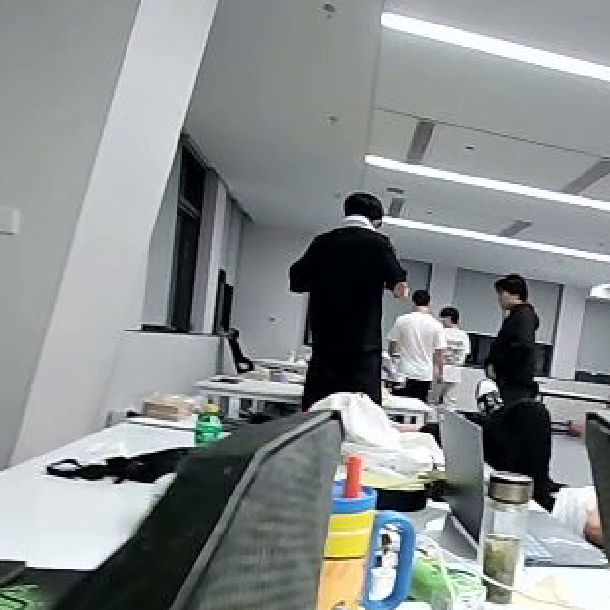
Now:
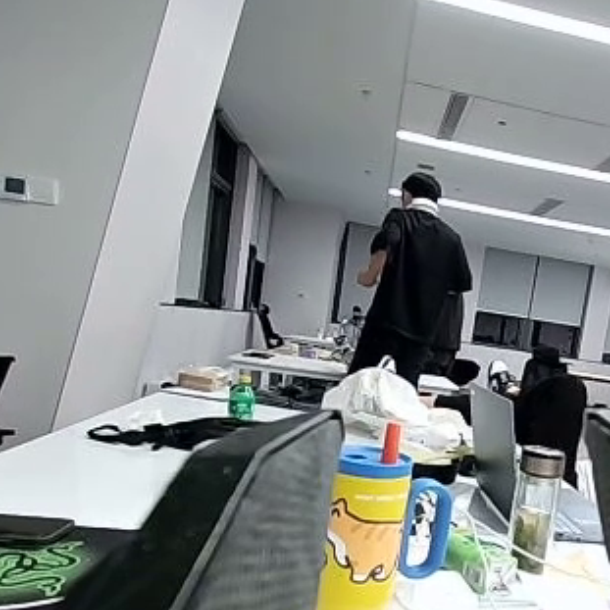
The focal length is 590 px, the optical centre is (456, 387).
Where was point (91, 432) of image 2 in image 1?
[50, 467]
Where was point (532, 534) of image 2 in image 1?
[501, 561]
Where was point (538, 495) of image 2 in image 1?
[506, 521]
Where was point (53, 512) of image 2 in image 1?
[6, 555]
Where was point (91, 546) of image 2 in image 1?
[45, 588]
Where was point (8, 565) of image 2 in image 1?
out of view
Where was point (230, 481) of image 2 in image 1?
on the gripper
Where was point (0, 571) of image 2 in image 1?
out of view
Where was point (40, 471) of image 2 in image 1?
out of view
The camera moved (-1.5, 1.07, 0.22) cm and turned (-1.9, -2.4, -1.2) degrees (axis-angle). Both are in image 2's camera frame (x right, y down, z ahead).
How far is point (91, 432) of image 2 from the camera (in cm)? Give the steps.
Match in image 1: (50, 467)
Lens distortion: small
With the camera's turn undone = (50, 467) rotated by (1.9, 2.4, 1.2) degrees = (85, 437)
Parallax in x = 85 - 91 = -6 px, too small to triangulate
Depth by eye ≈ 127.2 cm
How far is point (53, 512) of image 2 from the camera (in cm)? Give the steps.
Match in image 1: (6, 555)
Lens distortion: small
With the camera's turn undone = (6, 555) rotated by (1.9, 2.4, 1.2) degrees = (44, 521)
Parallax in x = 44 - 53 = -9 px, too small to triangulate
Depth by eye ≈ 83.5 cm
